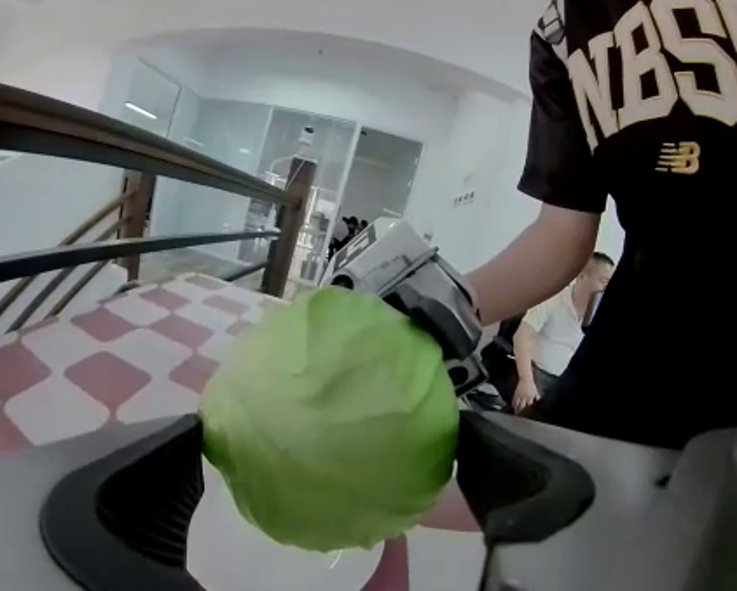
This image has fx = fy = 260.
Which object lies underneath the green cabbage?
A round white plate lies underneath the green cabbage.
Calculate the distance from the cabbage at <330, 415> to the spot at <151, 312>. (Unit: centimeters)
41.4
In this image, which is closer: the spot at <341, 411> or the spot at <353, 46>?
spot at <341, 411>
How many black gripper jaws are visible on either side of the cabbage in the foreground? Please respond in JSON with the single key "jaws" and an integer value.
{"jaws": 2}
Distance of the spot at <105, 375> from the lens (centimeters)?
18.5
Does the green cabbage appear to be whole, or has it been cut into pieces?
The green cabbage appears to be whole.
